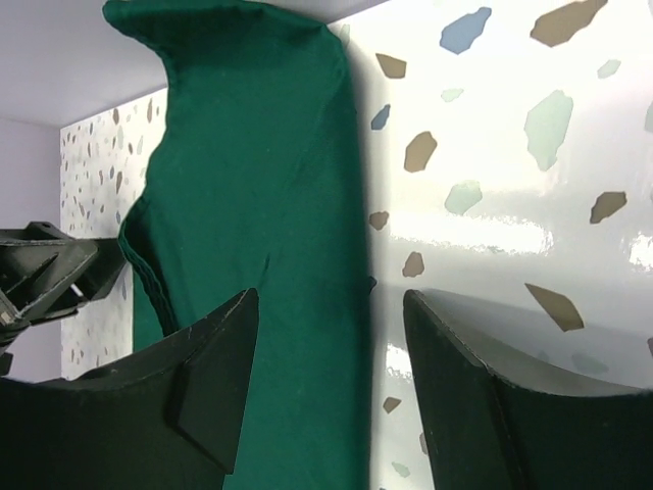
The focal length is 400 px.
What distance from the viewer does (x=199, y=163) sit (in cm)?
25.9

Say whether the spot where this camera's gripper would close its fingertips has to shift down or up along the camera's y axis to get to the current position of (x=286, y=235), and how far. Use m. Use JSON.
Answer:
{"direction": "up", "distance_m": 0.026}

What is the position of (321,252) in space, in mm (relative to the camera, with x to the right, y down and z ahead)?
(-6, 1, 175)

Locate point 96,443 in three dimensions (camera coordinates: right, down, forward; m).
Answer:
(-0.033, 0.026, 0.054)

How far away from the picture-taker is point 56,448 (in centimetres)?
4.7

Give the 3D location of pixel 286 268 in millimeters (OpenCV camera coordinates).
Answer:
(-24, 9, 198)

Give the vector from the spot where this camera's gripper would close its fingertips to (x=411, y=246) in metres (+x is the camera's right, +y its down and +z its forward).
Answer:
(0.030, -0.020, 0.002)

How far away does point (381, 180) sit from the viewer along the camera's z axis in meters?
0.160

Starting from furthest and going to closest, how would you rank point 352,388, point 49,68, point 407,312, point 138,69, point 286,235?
point 49,68, point 138,69, point 286,235, point 352,388, point 407,312

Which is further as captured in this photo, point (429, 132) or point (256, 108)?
point (256, 108)

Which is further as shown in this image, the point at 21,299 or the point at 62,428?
the point at 21,299

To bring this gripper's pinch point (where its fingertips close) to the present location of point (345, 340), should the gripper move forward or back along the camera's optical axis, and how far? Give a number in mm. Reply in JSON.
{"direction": "forward", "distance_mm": 19}

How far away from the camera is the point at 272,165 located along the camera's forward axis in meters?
0.203

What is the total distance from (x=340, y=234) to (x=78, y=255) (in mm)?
259

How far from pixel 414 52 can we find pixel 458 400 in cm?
12.2

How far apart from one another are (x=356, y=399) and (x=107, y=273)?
0.302m

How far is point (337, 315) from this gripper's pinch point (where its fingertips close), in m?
0.024

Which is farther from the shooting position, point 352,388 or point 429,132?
point 352,388

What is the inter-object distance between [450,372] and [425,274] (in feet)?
0.194

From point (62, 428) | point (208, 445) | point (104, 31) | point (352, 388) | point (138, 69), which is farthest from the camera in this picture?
point (138, 69)

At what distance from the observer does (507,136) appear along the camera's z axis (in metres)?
0.124

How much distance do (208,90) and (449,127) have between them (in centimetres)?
16.4

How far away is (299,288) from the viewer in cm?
19.1

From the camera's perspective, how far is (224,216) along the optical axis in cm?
24.0

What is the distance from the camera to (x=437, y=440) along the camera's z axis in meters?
0.104

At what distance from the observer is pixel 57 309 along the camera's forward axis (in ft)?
1.142

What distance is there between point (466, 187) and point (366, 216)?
45mm
